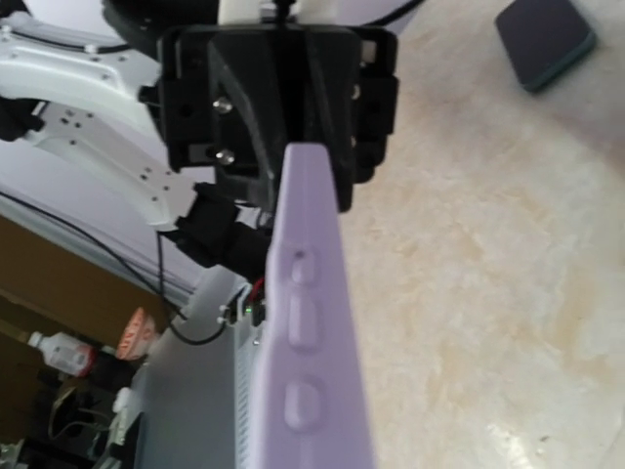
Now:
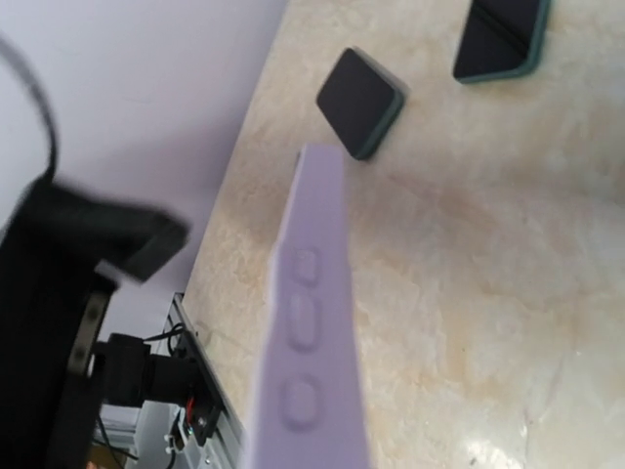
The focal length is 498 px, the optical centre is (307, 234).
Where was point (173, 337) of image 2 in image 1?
[264, 214]
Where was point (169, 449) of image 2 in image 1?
[221, 320]
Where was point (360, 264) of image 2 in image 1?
[492, 195]
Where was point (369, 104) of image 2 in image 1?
[556, 36]
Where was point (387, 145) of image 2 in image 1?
[562, 83]
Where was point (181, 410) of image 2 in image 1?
[247, 286]
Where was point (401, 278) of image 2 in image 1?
[534, 223]
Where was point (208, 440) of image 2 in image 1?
[263, 322]
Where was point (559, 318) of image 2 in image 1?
out of view
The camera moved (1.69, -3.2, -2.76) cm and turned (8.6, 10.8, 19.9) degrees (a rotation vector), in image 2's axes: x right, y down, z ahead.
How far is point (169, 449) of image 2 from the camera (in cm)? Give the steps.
In image 1: (221, 320)
Lens distortion: too large to triangulate
Depth by eye ≈ 65.5 cm
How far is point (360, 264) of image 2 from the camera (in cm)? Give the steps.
In image 1: (492, 195)
Lens distortion: too large to triangulate
Depth by eye ≈ 40.5 cm
